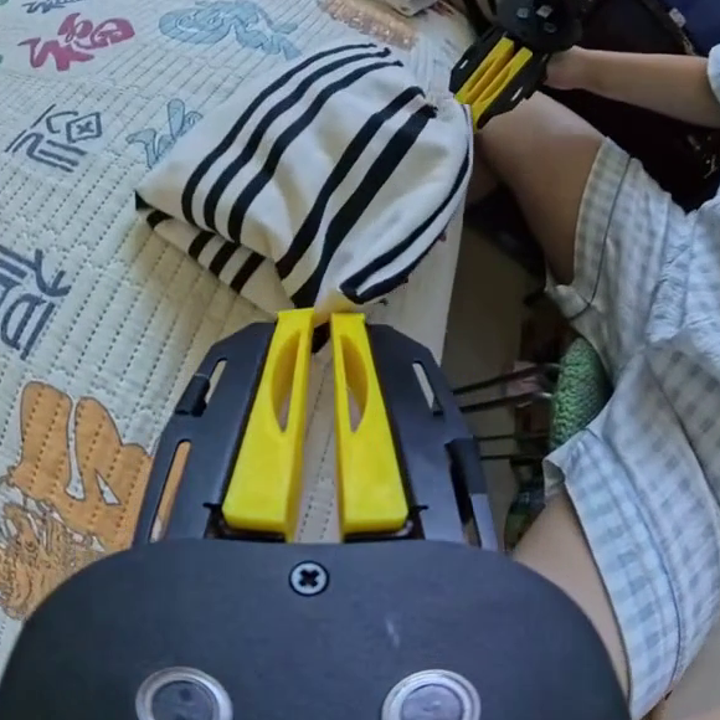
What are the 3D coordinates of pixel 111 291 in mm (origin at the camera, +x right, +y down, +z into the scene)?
(-154, -38, 178)

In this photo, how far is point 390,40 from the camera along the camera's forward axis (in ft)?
1.293

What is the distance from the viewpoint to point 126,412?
6.66 inches

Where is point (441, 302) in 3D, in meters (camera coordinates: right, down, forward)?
(0.068, -0.046, 0.284)

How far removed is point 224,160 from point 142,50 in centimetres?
24.5

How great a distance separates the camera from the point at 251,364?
0.095m

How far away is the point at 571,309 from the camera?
0.406 meters

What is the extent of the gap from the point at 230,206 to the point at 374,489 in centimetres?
15.7

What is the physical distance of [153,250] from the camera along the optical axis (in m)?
0.196

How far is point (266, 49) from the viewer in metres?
0.280

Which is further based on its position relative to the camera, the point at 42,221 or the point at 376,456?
the point at 42,221

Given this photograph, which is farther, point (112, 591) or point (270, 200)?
point (270, 200)

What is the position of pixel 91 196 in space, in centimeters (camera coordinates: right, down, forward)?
(-18.7, -10.9, 17.8)

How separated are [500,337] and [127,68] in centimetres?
114.5

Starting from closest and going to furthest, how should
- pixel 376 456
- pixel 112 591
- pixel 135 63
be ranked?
pixel 112 591, pixel 376 456, pixel 135 63

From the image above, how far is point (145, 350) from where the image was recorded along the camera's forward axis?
0.183m

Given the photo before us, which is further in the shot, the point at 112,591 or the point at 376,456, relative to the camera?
the point at 376,456

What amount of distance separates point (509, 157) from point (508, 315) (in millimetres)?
761

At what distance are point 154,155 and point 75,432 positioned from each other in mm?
206

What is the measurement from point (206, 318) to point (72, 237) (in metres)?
0.111

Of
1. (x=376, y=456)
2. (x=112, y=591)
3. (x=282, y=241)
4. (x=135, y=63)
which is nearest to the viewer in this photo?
(x=112, y=591)

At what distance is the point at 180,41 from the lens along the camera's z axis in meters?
0.234

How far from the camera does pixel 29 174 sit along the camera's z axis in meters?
0.156
